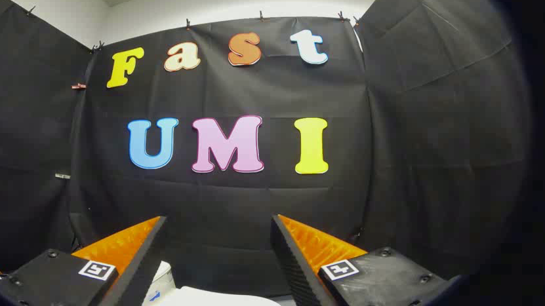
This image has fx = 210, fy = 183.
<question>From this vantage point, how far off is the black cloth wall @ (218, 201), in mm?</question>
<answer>947</answer>
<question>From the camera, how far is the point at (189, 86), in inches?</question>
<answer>40.9</answer>
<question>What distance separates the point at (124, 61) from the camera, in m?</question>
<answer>1.071</answer>
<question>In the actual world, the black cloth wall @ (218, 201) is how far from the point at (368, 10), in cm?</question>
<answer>155.2</answer>
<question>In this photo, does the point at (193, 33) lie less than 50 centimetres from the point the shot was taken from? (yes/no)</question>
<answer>No.</answer>
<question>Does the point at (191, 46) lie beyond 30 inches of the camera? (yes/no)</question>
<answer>Yes.</answer>
